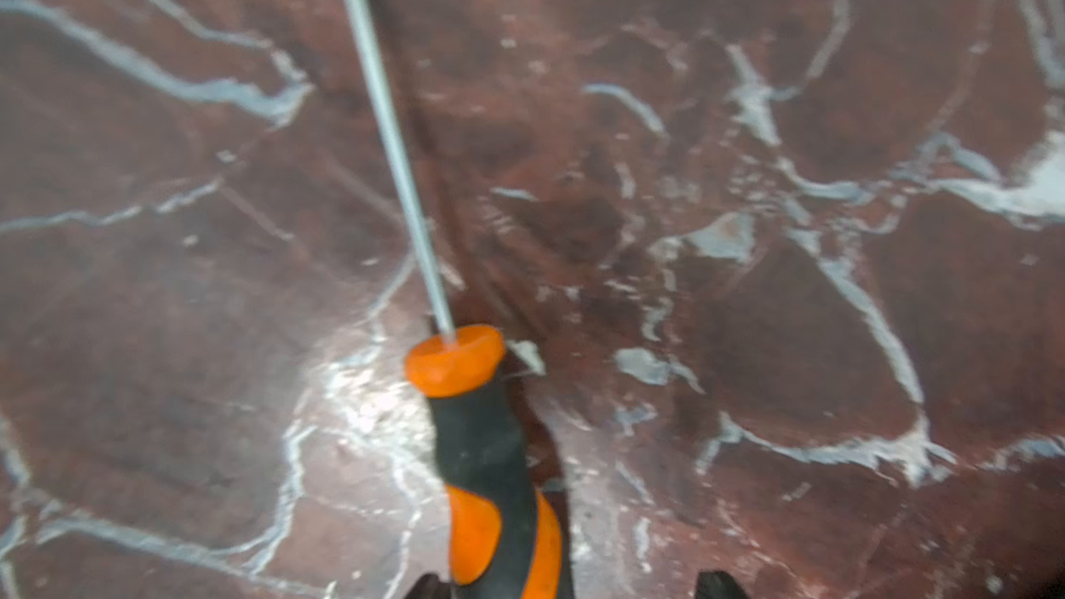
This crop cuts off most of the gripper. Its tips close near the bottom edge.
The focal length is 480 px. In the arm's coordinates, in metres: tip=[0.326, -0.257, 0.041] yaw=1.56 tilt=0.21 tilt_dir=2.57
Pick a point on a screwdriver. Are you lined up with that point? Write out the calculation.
Screwdriver: pixel (509, 569)
Spot straight below the gripper: (570, 572)
Error right in the image ≈ -0.012 m
Error up in the image ≈ 0.004 m
Image right, in the arm's axes = (cos(yaw), sin(yaw)) = (cos(1.56), sin(1.56)) = (0.011, 1.000)
Image up, in the arm's axes = (-sin(yaw), cos(yaw)) = (-1.000, 0.011)
Move = error right × image right + error up × image up = -0.012 × (0.011, 1.000) + 0.004 × (-1.000, 0.011) = (-0.004, -0.012) m
New position = tip + move = (0.326, -0.257) + (-0.004, -0.012) = (0.322, -0.269) m
Distance to move = √((-0.004)² + (-0.012)²) = 0.013 m
Lined up (within 0.02 m)? 0.013 < 0.02, so yes
